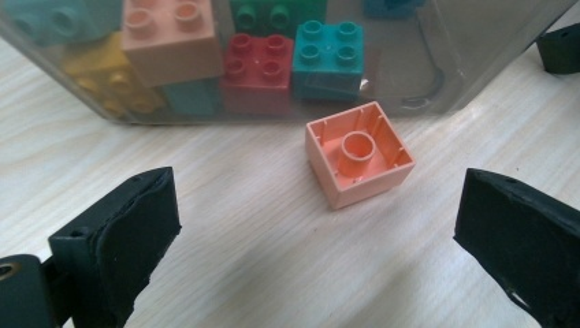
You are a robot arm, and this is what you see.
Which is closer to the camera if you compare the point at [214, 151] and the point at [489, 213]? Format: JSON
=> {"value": "point at [489, 213]"}
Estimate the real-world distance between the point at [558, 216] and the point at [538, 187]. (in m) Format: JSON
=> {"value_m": 0.086}
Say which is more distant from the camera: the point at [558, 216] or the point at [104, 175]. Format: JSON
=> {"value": "point at [104, 175]"}
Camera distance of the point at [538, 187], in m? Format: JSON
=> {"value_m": 0.129}
